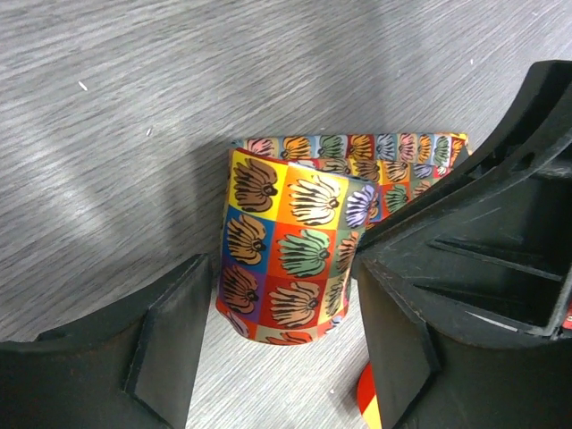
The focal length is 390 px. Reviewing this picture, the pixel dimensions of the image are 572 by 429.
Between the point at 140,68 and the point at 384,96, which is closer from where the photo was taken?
the point at 140,68

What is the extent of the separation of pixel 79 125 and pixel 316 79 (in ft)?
0.361

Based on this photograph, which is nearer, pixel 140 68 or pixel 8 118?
pixel 8 118

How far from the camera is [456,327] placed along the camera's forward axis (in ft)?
0.248

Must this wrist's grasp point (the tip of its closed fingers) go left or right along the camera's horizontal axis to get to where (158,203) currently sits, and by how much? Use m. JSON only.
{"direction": "left", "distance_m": 0.046}

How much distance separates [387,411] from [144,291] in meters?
0.074

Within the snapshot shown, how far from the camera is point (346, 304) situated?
16.3cm

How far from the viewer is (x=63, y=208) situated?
0.125 meters

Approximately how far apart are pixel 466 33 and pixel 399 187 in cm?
14.2

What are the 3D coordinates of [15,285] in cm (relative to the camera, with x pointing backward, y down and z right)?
(-11.8, 2.2, -8.3)

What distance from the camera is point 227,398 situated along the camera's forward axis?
0.175 m

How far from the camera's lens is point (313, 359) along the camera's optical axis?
0.684 feet

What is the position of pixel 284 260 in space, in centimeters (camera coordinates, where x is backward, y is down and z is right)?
(-13.7, 1.6, 0.0)

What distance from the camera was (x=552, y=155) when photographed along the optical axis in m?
0.129

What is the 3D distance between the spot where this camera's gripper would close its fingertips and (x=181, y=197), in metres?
0.046

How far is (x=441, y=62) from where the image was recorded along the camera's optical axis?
0.843 feet

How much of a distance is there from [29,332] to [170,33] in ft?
0.367

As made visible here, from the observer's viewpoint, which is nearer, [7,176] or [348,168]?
[7,176]

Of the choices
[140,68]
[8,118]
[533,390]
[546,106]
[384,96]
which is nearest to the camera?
[533,390]

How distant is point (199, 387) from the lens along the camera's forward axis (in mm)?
164

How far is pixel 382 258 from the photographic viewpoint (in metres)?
0.164

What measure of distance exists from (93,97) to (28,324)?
0.076 m

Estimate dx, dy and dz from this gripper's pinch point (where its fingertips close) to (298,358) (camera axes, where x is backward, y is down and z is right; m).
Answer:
(-0.052, 0.057, 0.009)

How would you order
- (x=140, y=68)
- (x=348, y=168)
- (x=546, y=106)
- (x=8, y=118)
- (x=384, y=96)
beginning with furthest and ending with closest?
(x=384, y=96) → (x=348, y=168) → (x=546, y=106) → (x=140, y=68) → (x=8, y=118)

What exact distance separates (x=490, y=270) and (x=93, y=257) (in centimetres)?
15.1

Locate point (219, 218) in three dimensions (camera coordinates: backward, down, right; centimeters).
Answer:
(-16.2, 0.2, -2.8)

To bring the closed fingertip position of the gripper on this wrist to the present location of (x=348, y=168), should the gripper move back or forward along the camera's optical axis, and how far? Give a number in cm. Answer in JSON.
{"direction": "forward", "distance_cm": 5.0}
